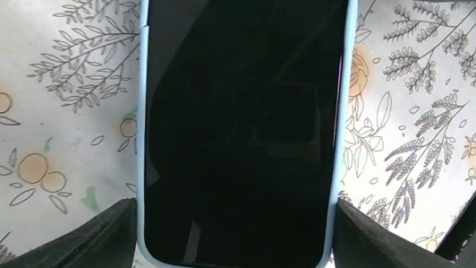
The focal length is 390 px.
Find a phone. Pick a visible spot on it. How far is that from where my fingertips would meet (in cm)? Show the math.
Where the fingertips would meet: pixel (236, 209), depth ≈ 14.9 cm
Phone: pixel (249, 29), depth ≈ 13.1 cm
Forward = object depth − fingertip depth = 13.1 − 14.9 = -1.8 cm
Right of the fingertips ≈ 0.5 cm
Down from the fingertips ≈ -6.3 cm
Distance = √(forward² + right² + down²) = √((-1.8)² + 0.5² + (-6.3)²) = 6.6 cm
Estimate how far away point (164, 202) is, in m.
0.138
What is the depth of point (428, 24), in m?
0.218
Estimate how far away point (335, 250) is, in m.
0.140
